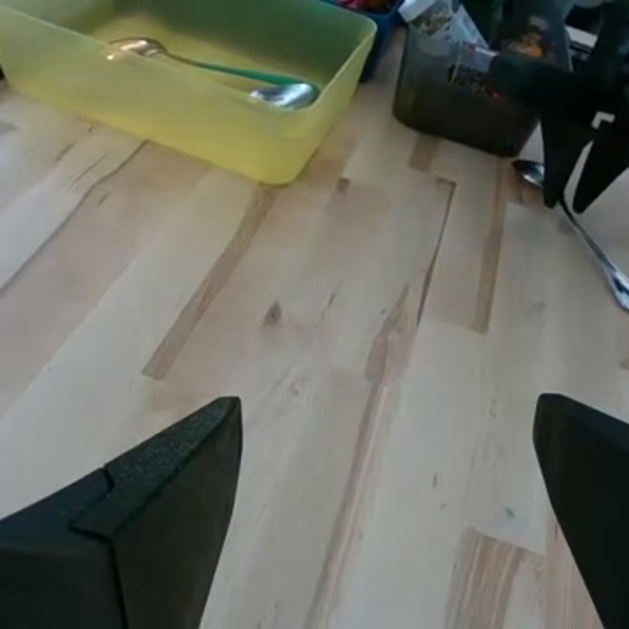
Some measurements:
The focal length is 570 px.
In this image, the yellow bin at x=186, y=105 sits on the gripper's left.
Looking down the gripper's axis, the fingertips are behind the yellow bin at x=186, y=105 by 31.3 cm.
